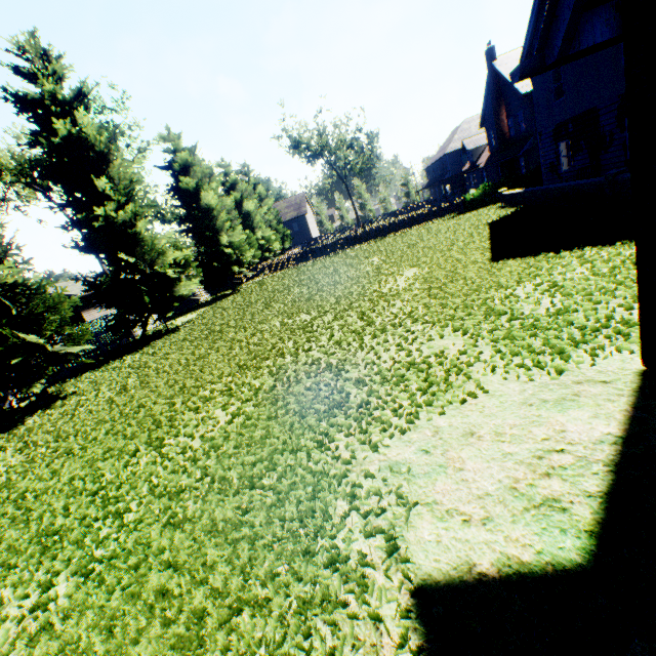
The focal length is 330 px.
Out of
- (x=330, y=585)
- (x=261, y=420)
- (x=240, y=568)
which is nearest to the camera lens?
(x=330, y=585)

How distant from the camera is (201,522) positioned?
3.47 meters

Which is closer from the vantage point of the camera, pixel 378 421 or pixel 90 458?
pixel 378 421

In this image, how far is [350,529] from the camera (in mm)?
2820

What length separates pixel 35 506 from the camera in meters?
4.82

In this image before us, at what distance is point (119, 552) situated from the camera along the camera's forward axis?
11.1ft

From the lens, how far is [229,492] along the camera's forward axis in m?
3.76

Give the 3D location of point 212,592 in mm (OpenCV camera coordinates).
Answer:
(-934, 2146, 2656)

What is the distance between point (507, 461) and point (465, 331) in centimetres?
299

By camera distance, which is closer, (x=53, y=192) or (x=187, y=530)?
(x=187, y=530)

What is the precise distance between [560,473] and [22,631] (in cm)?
493

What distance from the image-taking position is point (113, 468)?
5172mm

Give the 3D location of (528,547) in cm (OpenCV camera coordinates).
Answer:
(138, 152, 226)

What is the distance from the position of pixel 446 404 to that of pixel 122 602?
3704mm

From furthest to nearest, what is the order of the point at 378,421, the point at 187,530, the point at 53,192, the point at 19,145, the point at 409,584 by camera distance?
the point at 53,192, the point at 19,145, the point at 378,421, the point at 187,530, the point at 409,584

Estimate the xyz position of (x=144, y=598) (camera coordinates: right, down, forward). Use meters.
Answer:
(-1.56, 2.29, 2.78)

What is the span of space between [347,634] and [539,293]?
6.21 meters

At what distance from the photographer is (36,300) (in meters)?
10.7

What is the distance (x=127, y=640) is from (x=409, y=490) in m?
2.49

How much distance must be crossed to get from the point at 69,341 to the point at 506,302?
44.6 ft

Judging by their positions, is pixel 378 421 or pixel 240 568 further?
pixel 378 421

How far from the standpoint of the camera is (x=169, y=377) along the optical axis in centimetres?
891

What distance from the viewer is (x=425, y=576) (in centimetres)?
230
